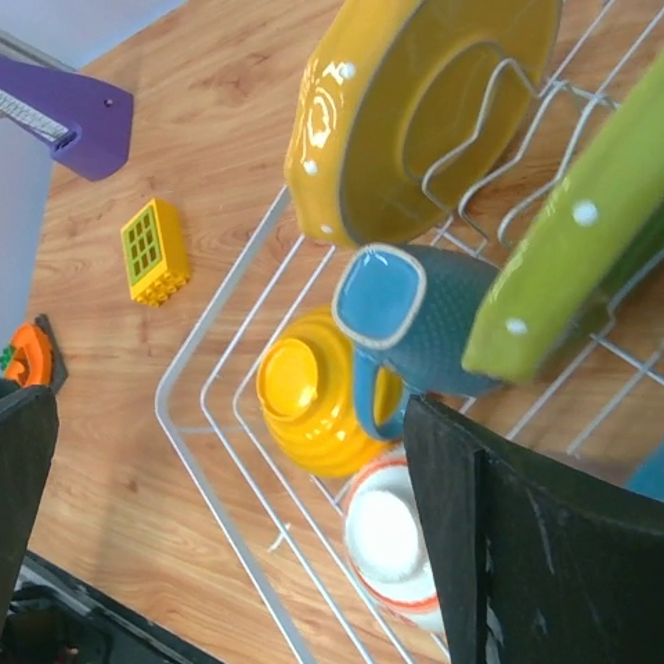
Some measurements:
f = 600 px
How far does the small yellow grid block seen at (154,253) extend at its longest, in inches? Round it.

approximately 4 inches

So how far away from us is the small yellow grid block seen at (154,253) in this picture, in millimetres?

approximately 619 millimetres

